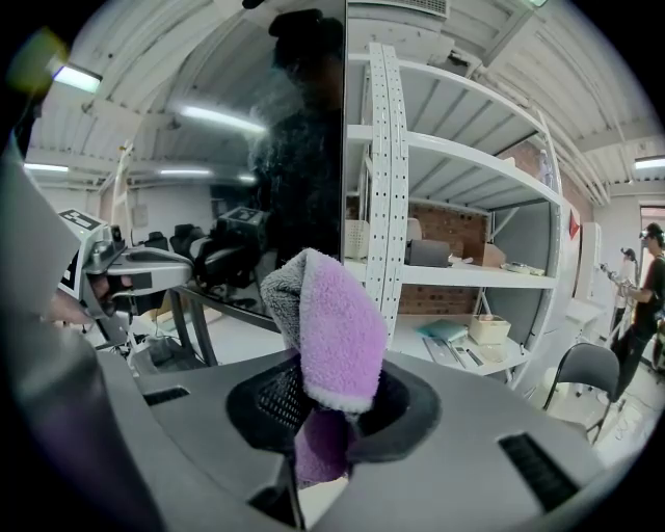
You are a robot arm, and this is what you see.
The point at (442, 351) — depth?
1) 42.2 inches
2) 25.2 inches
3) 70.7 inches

2) 25.2 inches

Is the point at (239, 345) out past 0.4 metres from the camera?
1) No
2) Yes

2) Yes

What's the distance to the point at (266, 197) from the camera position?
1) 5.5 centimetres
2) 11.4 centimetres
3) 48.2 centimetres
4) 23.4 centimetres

2) 11.4 centimetres

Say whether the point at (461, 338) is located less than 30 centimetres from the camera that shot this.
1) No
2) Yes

1) No

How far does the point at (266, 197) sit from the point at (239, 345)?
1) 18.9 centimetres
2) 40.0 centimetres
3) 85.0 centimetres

3) 85.0 centimetres

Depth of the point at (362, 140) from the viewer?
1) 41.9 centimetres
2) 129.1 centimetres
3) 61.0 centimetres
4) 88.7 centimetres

1) 41.9 centimetres

